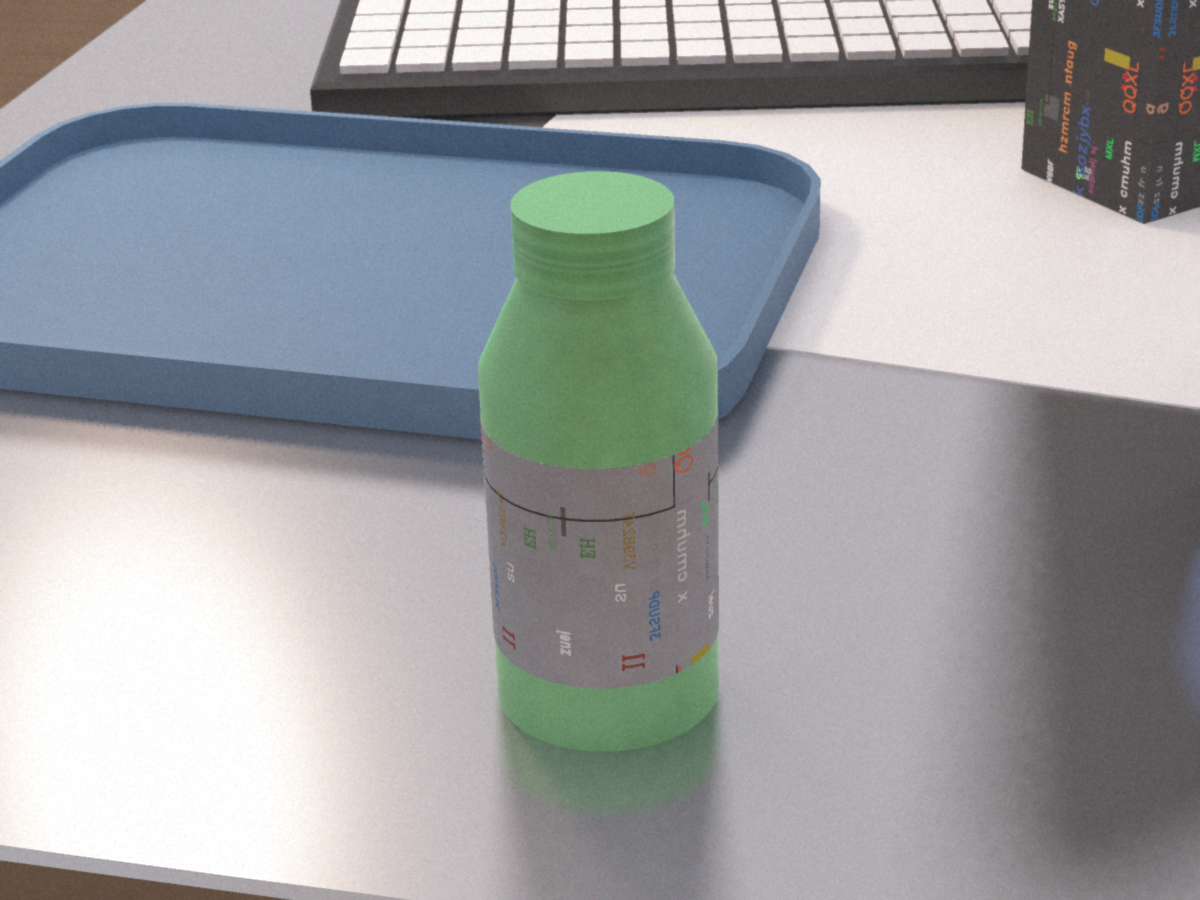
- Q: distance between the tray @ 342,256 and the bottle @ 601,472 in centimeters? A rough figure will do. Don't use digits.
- Twenty-six centimetres
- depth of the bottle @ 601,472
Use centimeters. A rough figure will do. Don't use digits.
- Forty-one centimetres
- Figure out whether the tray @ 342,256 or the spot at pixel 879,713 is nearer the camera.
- The spot at pixel 879,713
